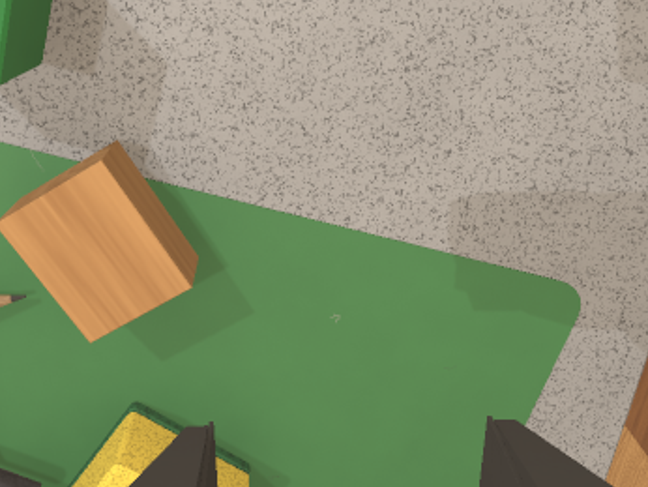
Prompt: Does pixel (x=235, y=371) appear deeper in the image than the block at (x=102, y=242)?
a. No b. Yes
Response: b

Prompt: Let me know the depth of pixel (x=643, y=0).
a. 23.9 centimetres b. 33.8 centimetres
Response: a

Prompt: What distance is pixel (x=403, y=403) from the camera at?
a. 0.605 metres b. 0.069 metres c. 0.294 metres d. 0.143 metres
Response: c

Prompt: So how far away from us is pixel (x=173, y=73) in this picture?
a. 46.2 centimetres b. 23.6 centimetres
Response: b

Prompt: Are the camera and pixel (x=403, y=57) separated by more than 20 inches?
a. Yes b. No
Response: b

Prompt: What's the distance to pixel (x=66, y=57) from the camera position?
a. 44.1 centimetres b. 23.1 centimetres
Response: b

